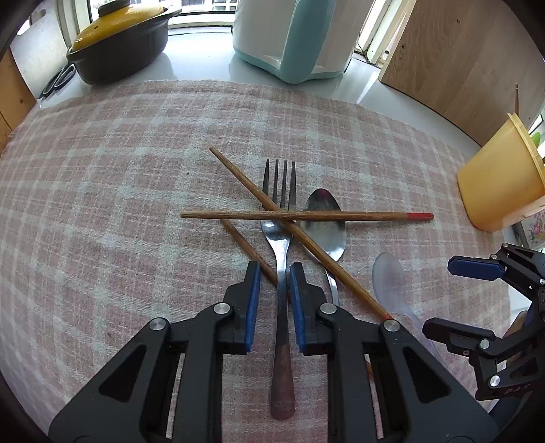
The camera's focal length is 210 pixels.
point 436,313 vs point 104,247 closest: Point 104,247
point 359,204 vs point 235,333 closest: Point 235,333
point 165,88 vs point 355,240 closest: Point 355,240
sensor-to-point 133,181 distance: 5.2in
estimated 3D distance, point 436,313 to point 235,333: 7.2in
